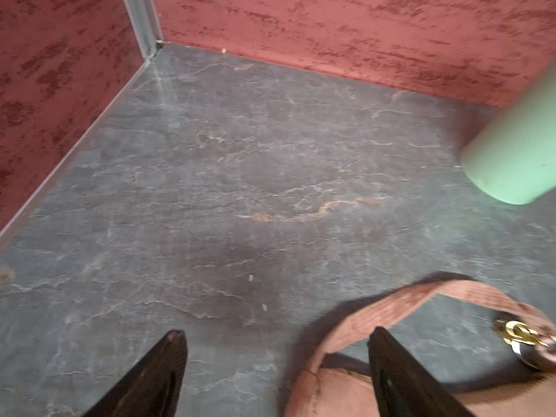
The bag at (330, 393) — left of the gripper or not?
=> no
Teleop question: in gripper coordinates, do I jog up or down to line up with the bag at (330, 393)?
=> Down.
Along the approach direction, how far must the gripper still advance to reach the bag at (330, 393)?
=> 3.5 centimetres.
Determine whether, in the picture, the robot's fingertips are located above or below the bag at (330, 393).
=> Above.
